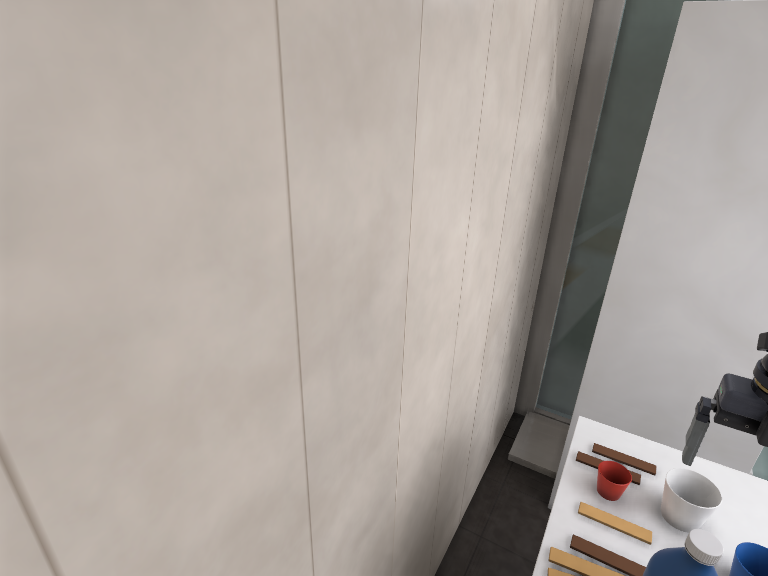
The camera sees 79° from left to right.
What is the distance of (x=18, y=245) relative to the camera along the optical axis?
11.39 inches

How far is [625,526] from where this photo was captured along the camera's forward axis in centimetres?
96.0

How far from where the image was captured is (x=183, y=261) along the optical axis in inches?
15.76

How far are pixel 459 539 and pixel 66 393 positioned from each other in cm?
184.8

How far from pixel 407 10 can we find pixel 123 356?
0.54 m

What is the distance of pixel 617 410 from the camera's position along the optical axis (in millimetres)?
1663

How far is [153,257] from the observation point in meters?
0.37

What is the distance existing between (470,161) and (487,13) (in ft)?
0.87

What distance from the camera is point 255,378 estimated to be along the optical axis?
20.65 inches

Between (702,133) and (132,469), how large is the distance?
57.94 inches

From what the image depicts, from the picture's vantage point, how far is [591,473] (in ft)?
3.58

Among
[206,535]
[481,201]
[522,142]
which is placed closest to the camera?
[206,535]

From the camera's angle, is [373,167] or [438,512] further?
[438,512]

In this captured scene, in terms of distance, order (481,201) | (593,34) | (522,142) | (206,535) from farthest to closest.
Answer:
(593,34), (522,142), (481,201), (206,535)

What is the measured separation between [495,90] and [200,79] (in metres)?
0.77

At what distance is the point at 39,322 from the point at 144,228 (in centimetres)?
9.6

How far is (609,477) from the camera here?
3.470 ft

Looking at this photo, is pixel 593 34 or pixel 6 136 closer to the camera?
pixel 6 136

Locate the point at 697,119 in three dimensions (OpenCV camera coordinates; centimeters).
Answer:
(83.1, -44.7, 123.8)

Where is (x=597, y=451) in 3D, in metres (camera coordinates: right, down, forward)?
(0.522, 0.400, 1.142)

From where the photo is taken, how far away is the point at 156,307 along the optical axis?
388mm

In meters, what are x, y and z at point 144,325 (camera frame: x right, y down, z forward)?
(-0.196, 0.031, 0.382)

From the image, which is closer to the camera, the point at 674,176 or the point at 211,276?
the point at 211,276
